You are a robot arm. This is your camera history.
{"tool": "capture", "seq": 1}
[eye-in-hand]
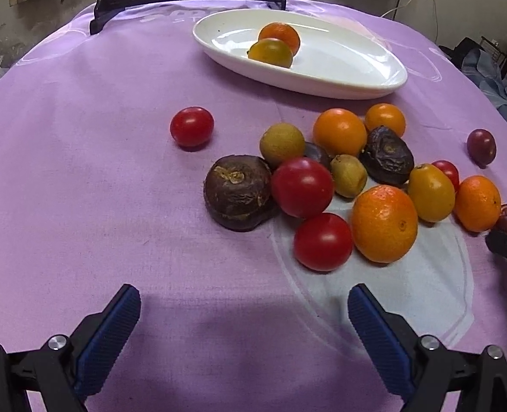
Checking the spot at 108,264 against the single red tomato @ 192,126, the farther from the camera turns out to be the single red tomato @ 192,126.
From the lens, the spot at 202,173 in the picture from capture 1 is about 7 in away.
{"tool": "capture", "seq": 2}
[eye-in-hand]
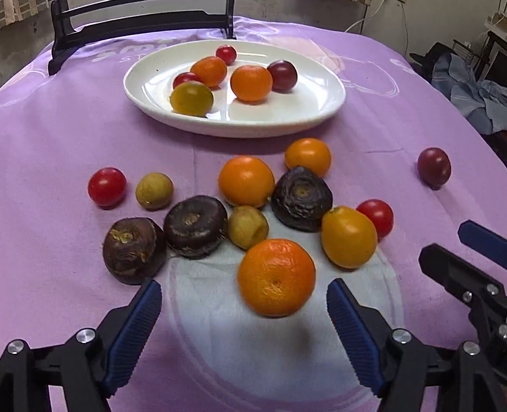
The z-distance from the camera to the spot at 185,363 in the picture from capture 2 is 5 in.
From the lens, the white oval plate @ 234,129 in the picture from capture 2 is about 8 in away.
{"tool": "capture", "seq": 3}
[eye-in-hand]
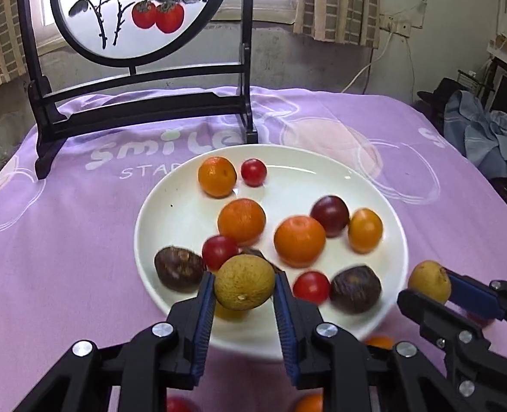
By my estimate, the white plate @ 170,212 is 10 in from the camera.
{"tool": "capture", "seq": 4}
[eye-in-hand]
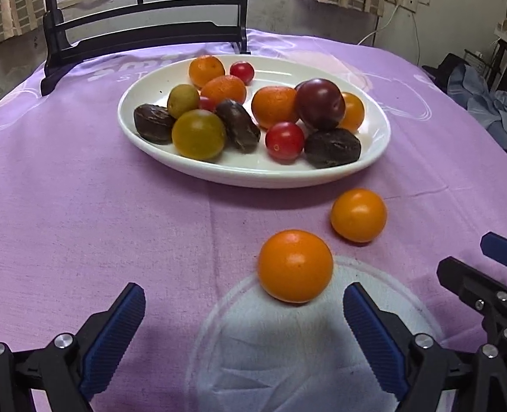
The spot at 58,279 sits 5 in from the camera.
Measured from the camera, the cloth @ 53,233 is 6 in away.
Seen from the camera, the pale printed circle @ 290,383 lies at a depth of 4 in.
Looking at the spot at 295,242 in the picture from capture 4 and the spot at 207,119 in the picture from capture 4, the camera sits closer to the spot at 295,242 in the picture from capture 4.
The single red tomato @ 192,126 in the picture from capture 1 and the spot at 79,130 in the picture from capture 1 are 4 in apart.
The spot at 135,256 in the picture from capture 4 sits 6 in from the camera.
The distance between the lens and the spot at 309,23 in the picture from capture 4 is 35 in.
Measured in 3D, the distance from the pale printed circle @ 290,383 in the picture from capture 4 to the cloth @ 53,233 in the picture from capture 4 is 7 in.
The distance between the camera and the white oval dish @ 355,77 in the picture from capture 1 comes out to 11 in.
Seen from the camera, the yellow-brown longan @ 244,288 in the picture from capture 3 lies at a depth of 4 in.
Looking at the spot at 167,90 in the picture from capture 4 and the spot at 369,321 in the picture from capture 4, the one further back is the spot at 167,90 in the picture from capture 4.
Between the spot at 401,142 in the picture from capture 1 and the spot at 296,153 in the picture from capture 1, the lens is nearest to the spot at 296,153 in the picture from capture 1.
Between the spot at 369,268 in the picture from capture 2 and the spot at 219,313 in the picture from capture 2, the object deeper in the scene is the spot at 369,268 in the picture from capture 2.
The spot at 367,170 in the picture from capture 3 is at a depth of 14 in.
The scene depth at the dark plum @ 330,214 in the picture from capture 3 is 10 in.
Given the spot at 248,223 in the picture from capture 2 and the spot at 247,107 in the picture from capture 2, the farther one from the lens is the spot at 247,107 in the picture from capture 2.
